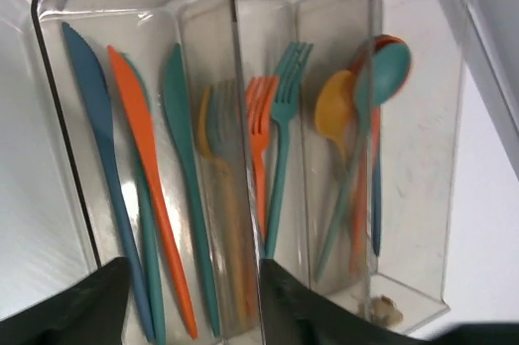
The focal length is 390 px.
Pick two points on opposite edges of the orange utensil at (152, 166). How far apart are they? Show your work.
True size ≈ 16.6 cm
Edges: (121, 54), (194, 313)
Size in the image = √((194 - 121)² + (313 - 54)²) = 269 px
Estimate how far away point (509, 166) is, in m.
0.39
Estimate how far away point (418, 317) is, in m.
0.28
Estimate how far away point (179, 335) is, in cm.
26.4
